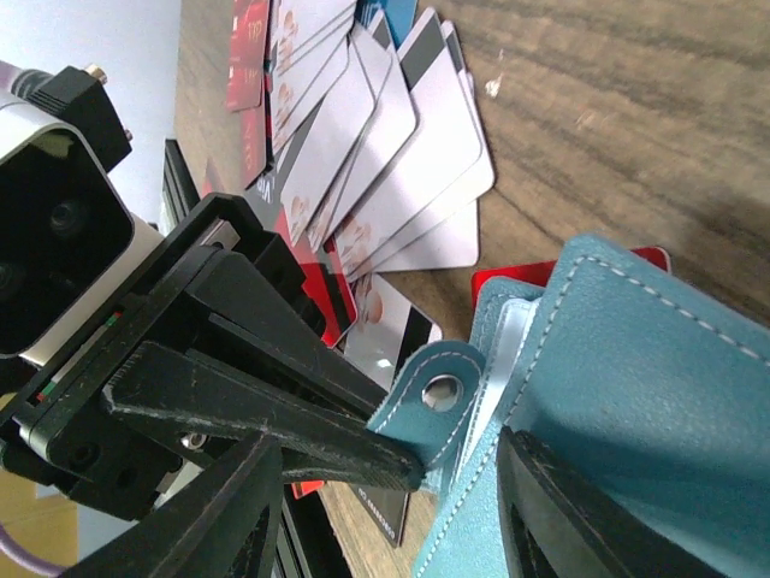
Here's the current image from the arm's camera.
If I'm looking into the lens and want the red card @ (535, 273) moved next to the white card @ (345, 108), do I move it to my right or left? Right
For which would a laser rangefinder at the camera measure a shorter light flight time: the red card @ (535, 273) or the white card @ (345, 108)? The red card
Cutting a strip off one side of this photo to lose the red card @ (535, 273) but keep the white card @ (345, 108), which side should I cut, right or left? Right
